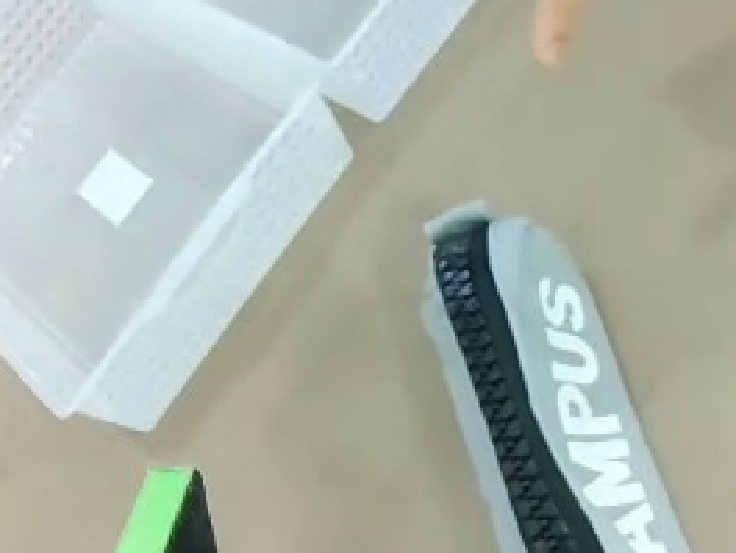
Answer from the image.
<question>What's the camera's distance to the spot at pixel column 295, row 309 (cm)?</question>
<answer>Close to 53.6cm.</answer>
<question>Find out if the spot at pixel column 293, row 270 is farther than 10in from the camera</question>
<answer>Yes</answer>
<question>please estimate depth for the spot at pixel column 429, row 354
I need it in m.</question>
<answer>Approximately 0.495m.</answer>
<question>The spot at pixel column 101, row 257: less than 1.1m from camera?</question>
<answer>Yes</answer>
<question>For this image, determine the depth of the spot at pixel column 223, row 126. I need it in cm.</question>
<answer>60.7cm.</answer>
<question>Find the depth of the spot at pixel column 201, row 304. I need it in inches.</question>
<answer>It's about 20.4in away.</answer>
